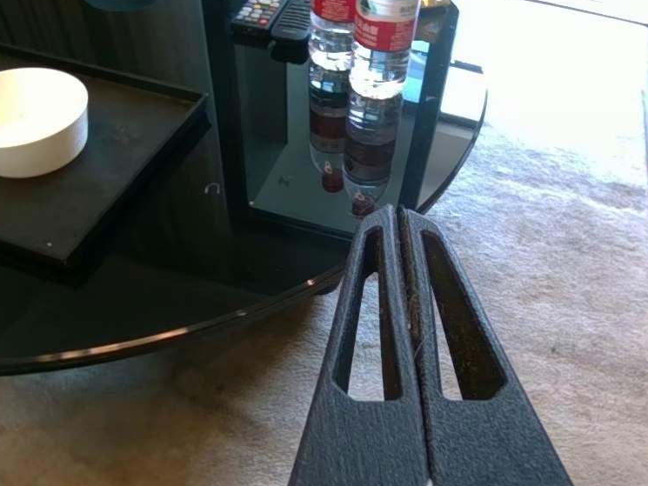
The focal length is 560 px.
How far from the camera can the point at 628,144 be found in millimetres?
1321

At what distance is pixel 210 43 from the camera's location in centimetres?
69.5

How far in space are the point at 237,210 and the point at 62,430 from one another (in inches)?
20.58

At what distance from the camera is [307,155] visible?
55.9 centimetres

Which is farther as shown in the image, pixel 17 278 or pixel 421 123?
pixel 421 123

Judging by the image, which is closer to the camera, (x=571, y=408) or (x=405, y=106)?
(x=405, y=106)

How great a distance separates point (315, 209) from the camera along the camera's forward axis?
50.5 centimetres

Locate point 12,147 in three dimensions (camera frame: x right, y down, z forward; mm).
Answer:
(-260, -80, 481)

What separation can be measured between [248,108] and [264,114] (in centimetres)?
2.1

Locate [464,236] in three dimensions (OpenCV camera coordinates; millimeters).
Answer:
(279, -14, 1097)

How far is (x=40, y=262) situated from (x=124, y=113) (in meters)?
0.195

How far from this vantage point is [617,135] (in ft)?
4.398

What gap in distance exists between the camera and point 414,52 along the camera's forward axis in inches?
28.59

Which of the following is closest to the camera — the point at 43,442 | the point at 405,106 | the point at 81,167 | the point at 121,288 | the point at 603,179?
the point at 121,288

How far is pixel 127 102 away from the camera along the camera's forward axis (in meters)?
0.592

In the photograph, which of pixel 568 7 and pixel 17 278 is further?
pixel 568 7

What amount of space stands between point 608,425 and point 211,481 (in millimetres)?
599

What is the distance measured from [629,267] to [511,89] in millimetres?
611

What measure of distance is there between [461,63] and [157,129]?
395 millimetres

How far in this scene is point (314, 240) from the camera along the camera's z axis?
0.480 meters

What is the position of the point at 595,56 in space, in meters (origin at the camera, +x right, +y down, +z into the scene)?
(0.792, -0.544, 1.590)

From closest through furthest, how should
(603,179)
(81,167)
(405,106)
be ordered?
(81,167) < (405,106) < (603,179)

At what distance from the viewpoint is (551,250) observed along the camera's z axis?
42.44 inches
